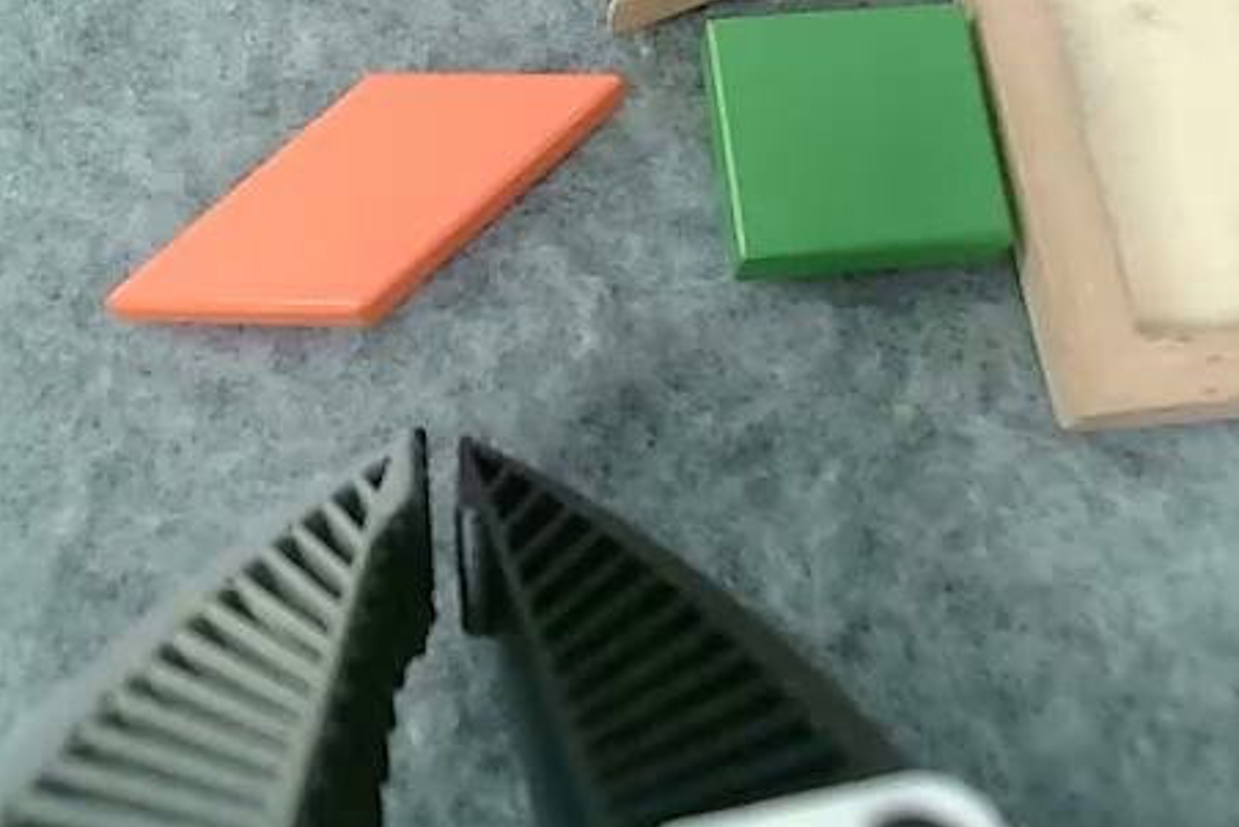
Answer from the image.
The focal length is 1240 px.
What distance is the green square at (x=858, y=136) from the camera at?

15.4 centimetres

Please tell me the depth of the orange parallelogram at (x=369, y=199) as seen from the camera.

15.7 centimetres

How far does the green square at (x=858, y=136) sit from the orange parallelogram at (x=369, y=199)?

6.1 centimetres

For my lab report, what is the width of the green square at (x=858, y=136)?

3.4 centimetres

